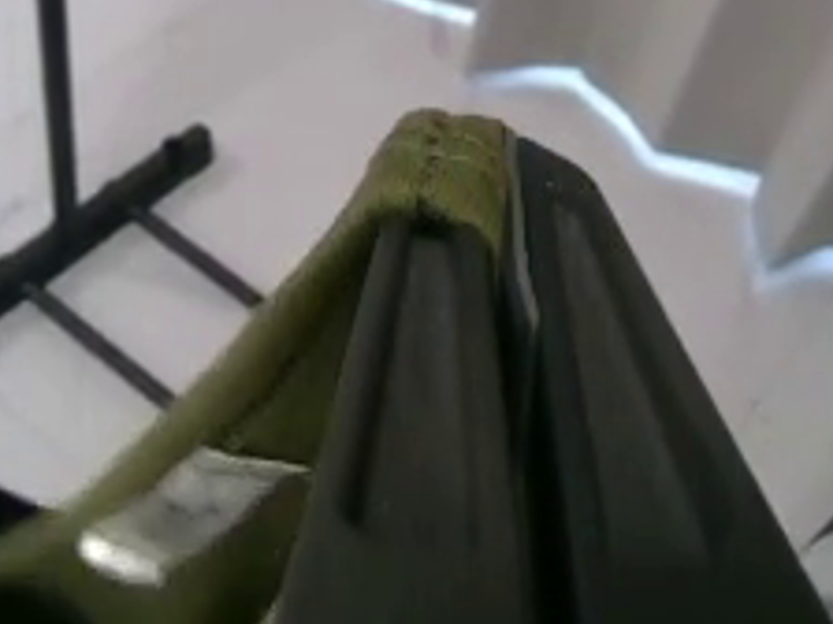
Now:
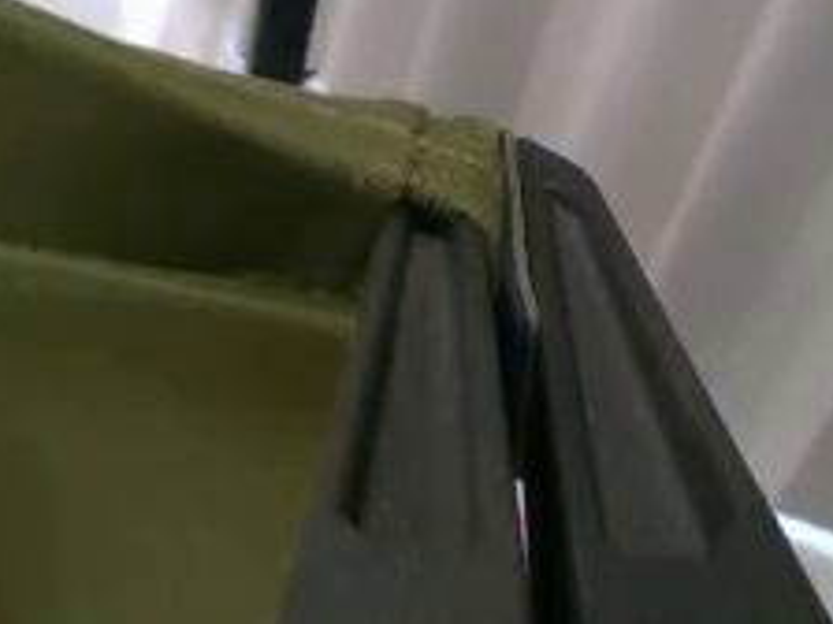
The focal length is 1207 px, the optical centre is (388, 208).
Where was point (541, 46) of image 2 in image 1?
out of view
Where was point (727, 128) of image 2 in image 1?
out of view
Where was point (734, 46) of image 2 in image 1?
out of view
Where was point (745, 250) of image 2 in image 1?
out of view
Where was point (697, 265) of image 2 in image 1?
out of view
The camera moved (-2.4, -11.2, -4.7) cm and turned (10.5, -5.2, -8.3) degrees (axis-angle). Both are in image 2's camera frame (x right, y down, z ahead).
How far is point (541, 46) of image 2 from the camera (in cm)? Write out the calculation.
Same point in image 1: out of view, so can't triangulate
Depth ≈ 153.9 cm
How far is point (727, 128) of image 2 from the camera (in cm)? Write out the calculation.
Same point in image 1: out of view, so can't triangulate
Depth ≈ 130.0 cm
